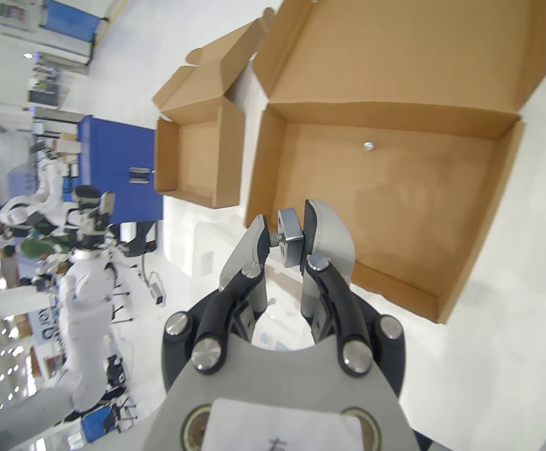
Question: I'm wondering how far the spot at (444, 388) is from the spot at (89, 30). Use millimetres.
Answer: Around 6252 mm

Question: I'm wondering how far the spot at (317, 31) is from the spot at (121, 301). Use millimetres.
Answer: Around 4019 mm

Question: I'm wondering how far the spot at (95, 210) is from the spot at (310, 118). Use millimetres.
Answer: Around 528 mm

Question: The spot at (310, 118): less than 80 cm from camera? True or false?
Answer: True

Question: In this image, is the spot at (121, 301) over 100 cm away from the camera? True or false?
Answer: True

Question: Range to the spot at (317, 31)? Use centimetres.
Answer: Around 30.7 cm

